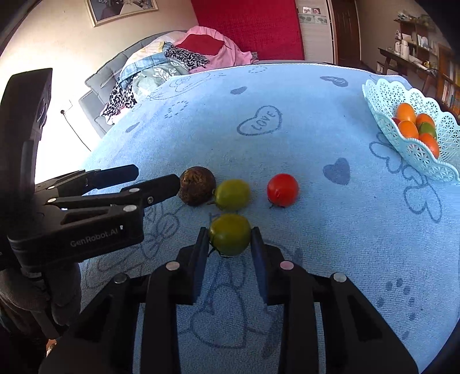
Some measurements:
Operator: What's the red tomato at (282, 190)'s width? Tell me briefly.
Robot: About 0.028 m.
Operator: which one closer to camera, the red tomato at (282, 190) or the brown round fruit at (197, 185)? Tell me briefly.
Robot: The red tomato, by the look of it.
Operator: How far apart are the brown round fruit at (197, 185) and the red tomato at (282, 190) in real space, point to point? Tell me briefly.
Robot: It's about 0.075 m.
